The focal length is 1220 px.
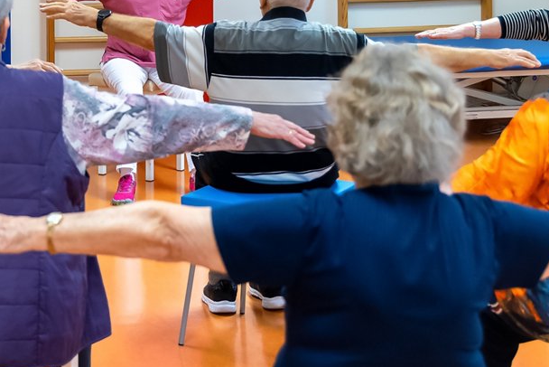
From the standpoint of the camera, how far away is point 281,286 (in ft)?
5.40

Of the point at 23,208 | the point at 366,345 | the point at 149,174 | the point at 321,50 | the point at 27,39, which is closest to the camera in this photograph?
the point at 366,345

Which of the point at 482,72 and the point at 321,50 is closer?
the point at 321,50

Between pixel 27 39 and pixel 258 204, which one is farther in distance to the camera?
pixel 27 39

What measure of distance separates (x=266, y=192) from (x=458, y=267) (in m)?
1.82

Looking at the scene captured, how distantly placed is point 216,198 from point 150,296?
0.96 metres

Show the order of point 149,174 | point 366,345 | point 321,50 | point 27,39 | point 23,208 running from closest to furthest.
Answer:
point 366,345 → point 23,208 → point 321,50 → point 149,174 → point 27,39

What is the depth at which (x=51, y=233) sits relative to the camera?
1691 mm

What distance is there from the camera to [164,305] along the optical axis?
411 cm

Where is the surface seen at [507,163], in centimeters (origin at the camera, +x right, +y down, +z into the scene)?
(48, -4, 255)

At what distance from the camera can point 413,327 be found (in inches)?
64.4

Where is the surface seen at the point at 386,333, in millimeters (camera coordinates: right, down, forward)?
(146, 195, 1630)

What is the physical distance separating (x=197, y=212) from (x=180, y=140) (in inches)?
31.0

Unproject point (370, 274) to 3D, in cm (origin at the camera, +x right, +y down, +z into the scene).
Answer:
(12, 12, 162)

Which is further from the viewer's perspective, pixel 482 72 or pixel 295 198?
pixel 482 72

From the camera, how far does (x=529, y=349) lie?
3791mm

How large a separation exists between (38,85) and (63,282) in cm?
37

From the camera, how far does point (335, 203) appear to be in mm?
1651

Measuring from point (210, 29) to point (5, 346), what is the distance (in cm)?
129

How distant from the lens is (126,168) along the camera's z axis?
567cm

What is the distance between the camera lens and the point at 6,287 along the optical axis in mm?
2235

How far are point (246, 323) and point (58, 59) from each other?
3775mm

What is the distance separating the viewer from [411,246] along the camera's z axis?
1.64m
